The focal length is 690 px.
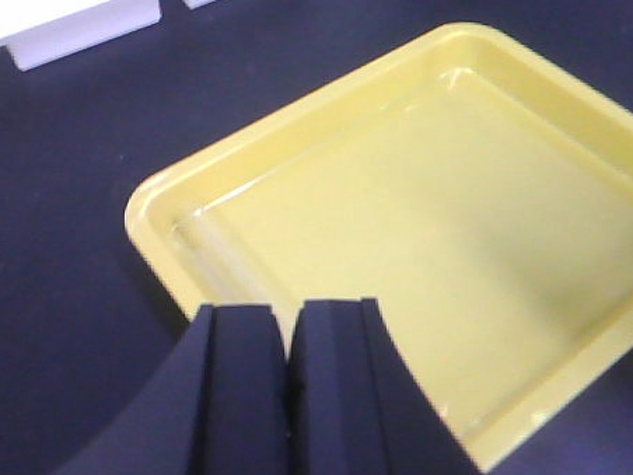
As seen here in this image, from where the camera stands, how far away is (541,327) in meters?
0.424

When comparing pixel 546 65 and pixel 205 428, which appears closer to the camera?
pixel 205 428

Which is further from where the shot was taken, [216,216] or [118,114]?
[118,114]

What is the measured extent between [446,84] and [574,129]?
0.104m

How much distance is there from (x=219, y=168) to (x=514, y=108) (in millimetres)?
238

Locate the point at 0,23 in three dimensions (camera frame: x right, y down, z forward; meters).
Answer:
(-0.238, -0.161, 0.503)

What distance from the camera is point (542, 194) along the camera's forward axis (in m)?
0.486

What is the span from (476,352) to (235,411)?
1.116 feet

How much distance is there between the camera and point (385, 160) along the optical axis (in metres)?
0.503

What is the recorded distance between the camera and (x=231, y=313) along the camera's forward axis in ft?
0.377

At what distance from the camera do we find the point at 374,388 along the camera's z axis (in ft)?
0.311

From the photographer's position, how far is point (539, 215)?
47.5 cm

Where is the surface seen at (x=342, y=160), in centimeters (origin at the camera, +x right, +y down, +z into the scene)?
(1.9, -5.6, 50.2)

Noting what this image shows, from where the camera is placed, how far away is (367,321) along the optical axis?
11.0 cm

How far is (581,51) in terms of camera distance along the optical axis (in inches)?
22.88

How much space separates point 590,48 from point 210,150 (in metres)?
0.339

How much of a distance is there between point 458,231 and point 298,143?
0.128 metres

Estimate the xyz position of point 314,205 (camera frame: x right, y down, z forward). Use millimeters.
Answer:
(-1, -22, 478)

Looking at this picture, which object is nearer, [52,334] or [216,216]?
[52,334]

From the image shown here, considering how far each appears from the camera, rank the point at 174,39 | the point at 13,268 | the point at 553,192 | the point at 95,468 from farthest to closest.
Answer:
1. the point at 174,39
2. the point at 553,192
3. the point at 13,268
4. the point at 95,468

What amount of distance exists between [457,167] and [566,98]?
3.78 inches

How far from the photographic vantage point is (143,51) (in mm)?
582

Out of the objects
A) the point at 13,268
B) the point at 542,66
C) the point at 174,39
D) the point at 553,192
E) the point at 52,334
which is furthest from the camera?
the point at 174,39
